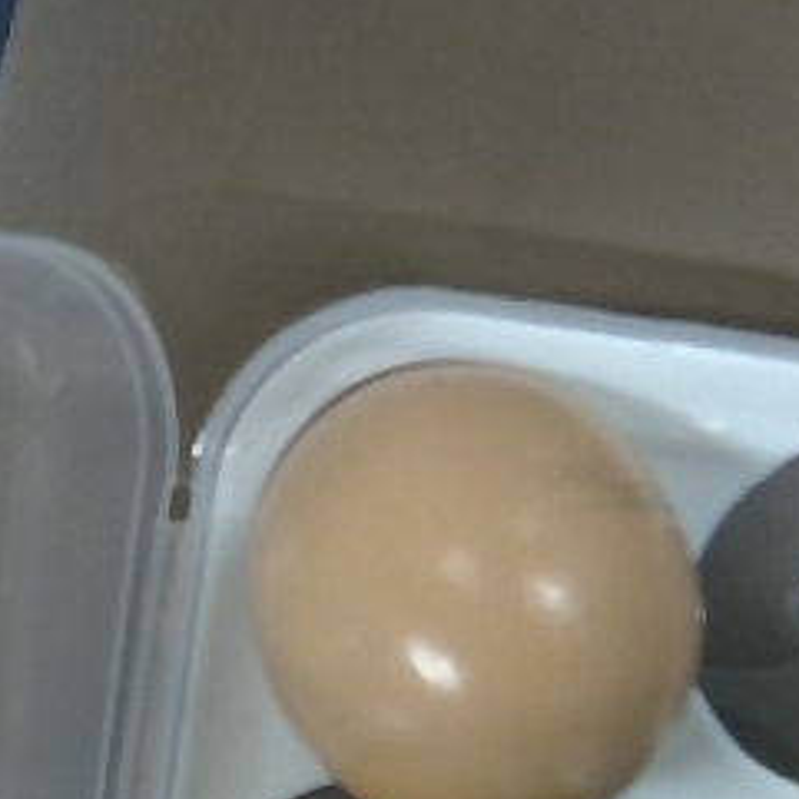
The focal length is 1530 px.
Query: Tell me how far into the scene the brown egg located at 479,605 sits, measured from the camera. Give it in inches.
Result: Maybe 4.9in.
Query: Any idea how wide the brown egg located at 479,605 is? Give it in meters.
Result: 0.038m wide.
